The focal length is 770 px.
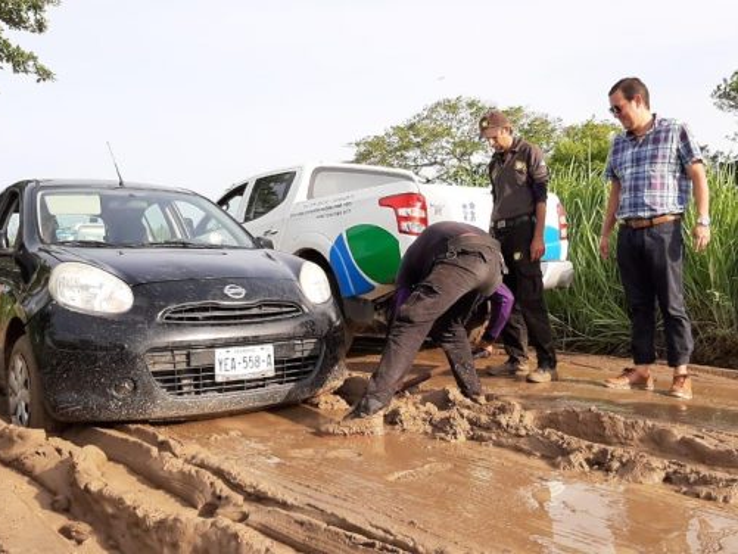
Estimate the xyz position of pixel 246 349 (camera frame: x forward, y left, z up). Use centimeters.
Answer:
(389, 62, -37)

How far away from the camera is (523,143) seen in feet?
17.4

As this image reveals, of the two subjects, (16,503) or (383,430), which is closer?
(16,503)

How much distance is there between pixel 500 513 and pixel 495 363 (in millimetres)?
3476

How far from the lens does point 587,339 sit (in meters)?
6.95

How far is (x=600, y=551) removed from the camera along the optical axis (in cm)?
234

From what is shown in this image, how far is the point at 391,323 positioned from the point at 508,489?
144 centimetres

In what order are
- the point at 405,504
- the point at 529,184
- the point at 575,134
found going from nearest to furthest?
the point at 405,504
the point at 529,184
the point at 575,134

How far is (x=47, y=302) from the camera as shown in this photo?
3869mm

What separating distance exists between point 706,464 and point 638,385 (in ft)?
5.65

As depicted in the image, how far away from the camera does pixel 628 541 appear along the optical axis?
2.41 m

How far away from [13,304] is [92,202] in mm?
948

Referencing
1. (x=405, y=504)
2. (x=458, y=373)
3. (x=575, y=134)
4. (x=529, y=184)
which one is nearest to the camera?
(x=405, y=504)

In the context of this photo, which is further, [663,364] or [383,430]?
[663,364]

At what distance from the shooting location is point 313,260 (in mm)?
6747

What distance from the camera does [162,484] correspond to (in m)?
3.10

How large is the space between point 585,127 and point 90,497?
95.2 ft

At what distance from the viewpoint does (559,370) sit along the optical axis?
5.66 metres

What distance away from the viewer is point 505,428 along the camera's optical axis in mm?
3714

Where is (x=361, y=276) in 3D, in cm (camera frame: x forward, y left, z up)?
(606, 6, 1)

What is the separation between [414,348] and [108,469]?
1610 mm

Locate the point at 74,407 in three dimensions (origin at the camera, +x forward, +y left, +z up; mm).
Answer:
(3725, 1428, -632)

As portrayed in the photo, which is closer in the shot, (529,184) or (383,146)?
(529,184)
